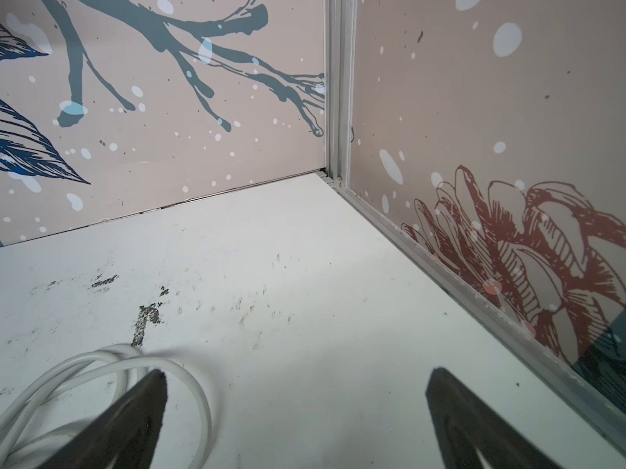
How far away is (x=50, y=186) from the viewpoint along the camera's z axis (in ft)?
1.242

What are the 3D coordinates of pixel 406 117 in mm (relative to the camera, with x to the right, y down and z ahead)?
(123, -147, 357)

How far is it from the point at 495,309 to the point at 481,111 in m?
0.202

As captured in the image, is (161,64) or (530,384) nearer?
(530,384)

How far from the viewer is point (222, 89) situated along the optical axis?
0.415 meters

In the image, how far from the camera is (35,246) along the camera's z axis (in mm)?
346

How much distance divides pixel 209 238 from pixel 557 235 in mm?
368

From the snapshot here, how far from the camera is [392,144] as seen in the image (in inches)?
15.58

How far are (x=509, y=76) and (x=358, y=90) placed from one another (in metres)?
0.240

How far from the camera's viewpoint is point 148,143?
1.337 feet

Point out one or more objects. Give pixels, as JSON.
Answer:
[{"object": "grey-white cable coil", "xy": [87, 377]}]

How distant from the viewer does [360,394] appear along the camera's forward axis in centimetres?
19.9

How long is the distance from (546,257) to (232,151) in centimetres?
44.7

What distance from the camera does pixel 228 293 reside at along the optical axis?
27.5 cm

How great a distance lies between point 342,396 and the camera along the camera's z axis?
7.80 inches

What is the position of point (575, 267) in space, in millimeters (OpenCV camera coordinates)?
(219, 25, 233)

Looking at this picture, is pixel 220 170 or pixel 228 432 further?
pixel 220 170

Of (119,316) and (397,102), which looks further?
(397,102)
